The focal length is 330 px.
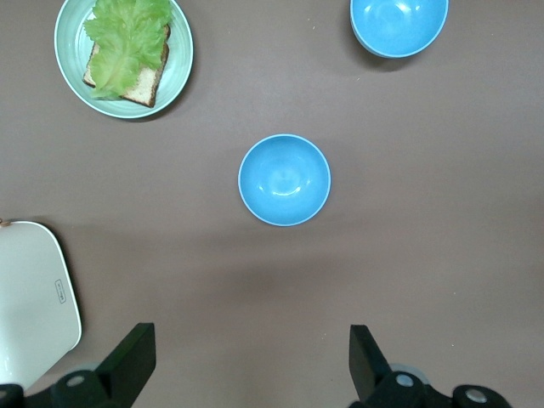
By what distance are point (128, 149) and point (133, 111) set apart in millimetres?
59

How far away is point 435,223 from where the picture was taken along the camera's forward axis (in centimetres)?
54.4

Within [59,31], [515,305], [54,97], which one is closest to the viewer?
[59,31]

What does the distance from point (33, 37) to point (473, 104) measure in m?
0.675

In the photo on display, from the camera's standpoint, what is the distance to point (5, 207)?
530 millimetres

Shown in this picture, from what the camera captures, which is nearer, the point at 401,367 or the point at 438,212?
the point at 438,212

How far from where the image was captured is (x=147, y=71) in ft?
1.586

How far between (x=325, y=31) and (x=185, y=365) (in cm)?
60.2

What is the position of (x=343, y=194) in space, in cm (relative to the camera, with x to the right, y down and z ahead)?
(11.2, -2.2, 53.4)

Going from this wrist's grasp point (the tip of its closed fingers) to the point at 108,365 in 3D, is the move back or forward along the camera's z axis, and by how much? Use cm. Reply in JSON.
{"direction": "back", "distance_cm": 4.9}

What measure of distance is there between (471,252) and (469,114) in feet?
0.750

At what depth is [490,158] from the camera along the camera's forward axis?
1.725ft

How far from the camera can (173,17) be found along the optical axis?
47.9 cm

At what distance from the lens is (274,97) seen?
50.7 centimetres

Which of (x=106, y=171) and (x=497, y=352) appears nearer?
(x=106, y=171)

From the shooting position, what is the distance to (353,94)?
1.664ft

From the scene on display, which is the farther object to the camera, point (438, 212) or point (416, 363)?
point (416, 363)

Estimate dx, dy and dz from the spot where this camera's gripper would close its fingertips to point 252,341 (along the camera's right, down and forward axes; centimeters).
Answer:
(-2.8, 17.3, 41.4)

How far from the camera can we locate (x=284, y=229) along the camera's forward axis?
543 millimetres

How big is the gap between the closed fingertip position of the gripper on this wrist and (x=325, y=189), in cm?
36.0

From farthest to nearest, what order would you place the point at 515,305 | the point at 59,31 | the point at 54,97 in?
the point at 515,305 → the point at 54,97 → the point at 59,31

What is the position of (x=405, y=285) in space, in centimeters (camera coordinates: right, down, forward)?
(22.5, 13.3, 56.3)

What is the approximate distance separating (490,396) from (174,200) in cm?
49.7

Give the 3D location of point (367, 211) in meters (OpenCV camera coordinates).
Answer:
(0.152, 0.006, 0.539)

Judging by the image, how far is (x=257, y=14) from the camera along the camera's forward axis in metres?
0.486

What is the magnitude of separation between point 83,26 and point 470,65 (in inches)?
22.94

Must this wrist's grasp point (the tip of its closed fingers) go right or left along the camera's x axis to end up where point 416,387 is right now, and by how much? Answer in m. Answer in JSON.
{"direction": "right", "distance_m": 0.054}
